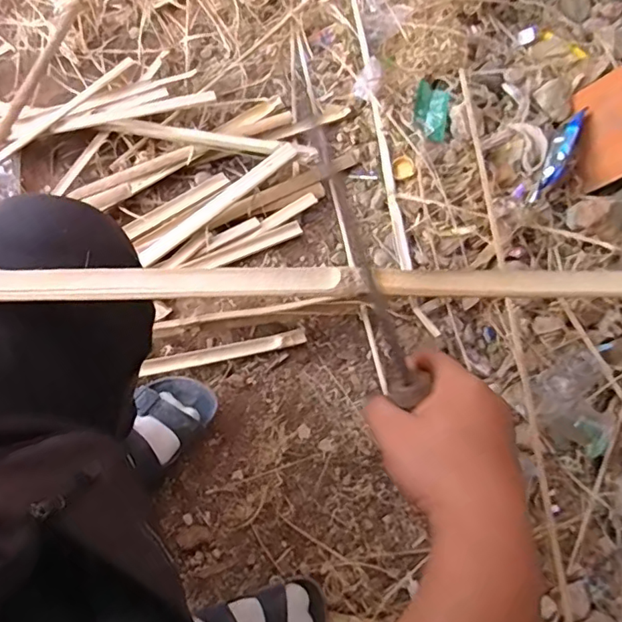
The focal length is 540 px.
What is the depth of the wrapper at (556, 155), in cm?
87.9
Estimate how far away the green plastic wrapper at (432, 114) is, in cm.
94.1
